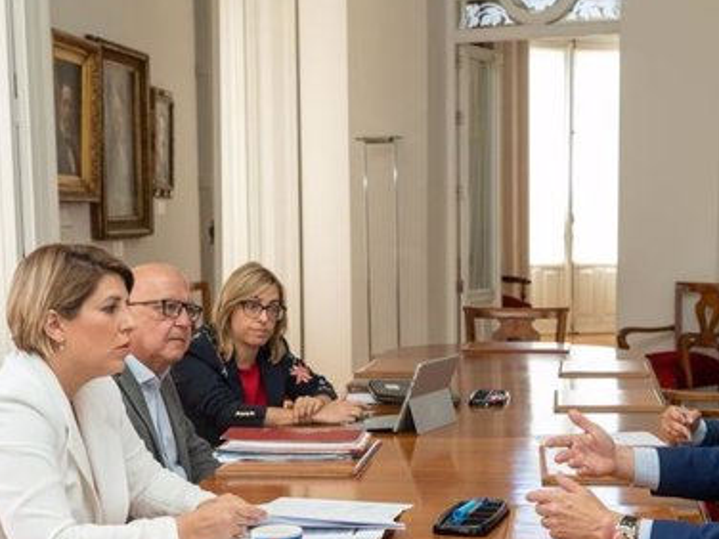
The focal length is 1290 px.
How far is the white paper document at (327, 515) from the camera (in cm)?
262.5
